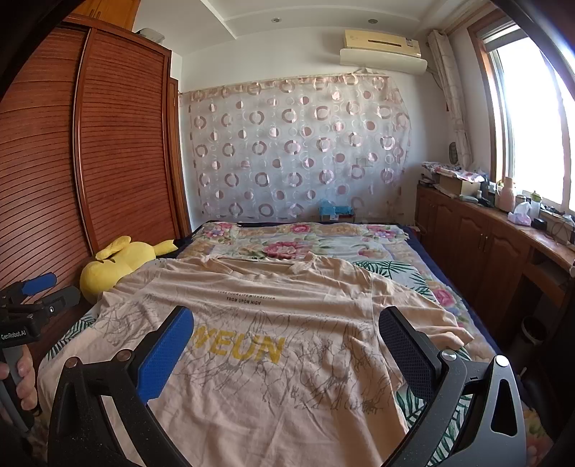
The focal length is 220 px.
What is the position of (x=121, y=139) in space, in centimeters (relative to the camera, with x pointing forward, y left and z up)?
(79.8, 82.4, 53.3)

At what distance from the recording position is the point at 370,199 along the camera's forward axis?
80.19 inches

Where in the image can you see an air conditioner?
(385,47)

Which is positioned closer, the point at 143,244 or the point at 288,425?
the point at 288,425

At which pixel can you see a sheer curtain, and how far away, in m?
(298, 151), 1.989 m

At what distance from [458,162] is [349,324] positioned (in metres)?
2.171

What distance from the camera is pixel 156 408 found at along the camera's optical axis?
0.550ft

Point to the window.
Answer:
(532, 126)

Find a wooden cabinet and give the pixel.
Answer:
(478,237)

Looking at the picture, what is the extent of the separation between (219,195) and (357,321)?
2215mm

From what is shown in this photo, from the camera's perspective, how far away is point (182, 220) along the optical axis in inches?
57.73

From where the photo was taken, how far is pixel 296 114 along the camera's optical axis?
1848 millimetres

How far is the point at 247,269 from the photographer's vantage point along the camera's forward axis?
0.467 meters

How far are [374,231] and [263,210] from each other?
1208mm

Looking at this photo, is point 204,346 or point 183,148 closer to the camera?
point 204,346

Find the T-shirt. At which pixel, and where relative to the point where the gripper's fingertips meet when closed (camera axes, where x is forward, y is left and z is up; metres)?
(273, 377), offset (0.093, 0.015, -0.114)

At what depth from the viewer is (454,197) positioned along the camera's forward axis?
130.5 cm

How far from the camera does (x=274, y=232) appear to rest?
1476 mm

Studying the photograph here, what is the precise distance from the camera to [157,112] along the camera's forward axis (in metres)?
1.032

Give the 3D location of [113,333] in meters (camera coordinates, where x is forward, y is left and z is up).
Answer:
(0.272, 0.291, -0.149)

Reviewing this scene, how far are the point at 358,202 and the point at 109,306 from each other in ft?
6.917

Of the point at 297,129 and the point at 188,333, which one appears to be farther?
the point at 297,129
